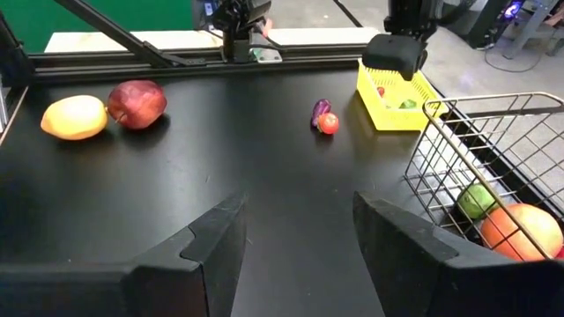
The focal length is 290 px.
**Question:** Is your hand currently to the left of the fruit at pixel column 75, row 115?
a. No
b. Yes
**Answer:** a.

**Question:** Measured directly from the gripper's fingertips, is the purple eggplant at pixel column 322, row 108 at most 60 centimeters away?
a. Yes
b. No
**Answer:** a.

